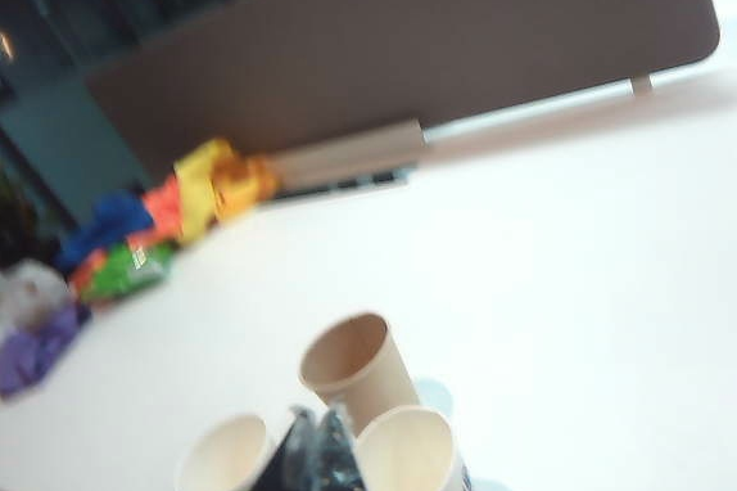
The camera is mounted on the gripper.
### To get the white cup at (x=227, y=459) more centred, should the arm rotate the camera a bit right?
no

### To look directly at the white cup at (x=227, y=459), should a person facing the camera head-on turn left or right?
right

